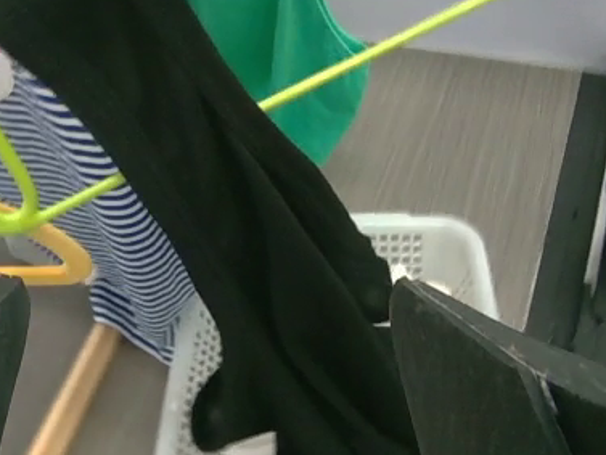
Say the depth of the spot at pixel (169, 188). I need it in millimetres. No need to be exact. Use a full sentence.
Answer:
From the look of it, the spot at pixel (169, 188) is 230 mm from the camera.
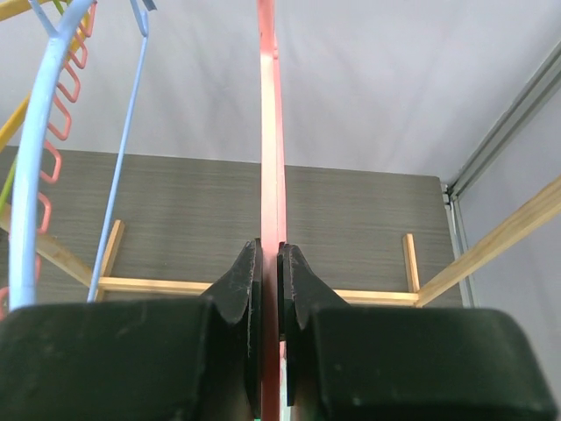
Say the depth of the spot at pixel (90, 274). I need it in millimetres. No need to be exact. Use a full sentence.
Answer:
From the look of it, the spot at pixel (90, 274) is 592 mm from the camera.
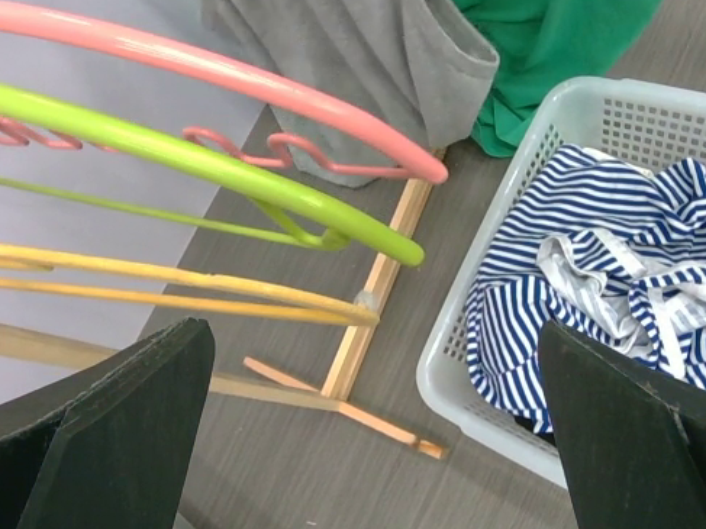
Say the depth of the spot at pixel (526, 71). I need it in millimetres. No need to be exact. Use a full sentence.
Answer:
From the look of it, the spot at pixel (526, 71) is 638 mm from the camera.
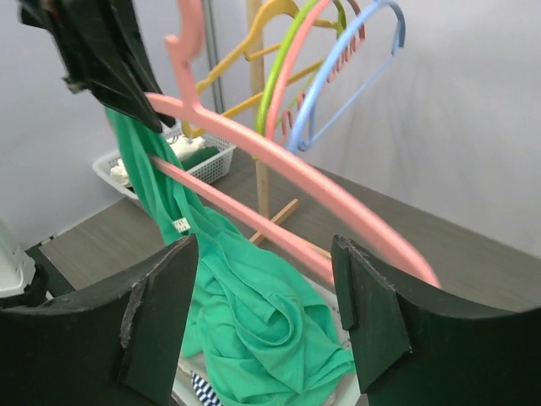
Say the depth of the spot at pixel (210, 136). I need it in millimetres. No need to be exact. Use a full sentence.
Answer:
From the look of it, the spot at pixel (210, 136) is 1036 mm from the camera.
